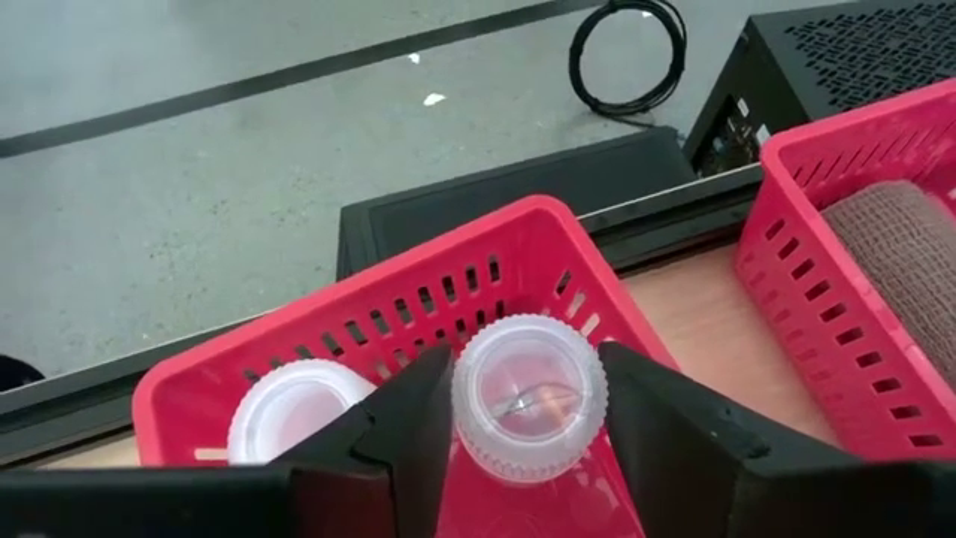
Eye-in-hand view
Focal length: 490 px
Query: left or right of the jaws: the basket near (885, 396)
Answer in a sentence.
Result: The basket near (885, 396) is positioned to the gripper's right.
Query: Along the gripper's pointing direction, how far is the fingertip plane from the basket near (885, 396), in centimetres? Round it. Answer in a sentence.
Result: The approach depth from the fingertips to the basket near (885, 396) is about 1 centimetre.
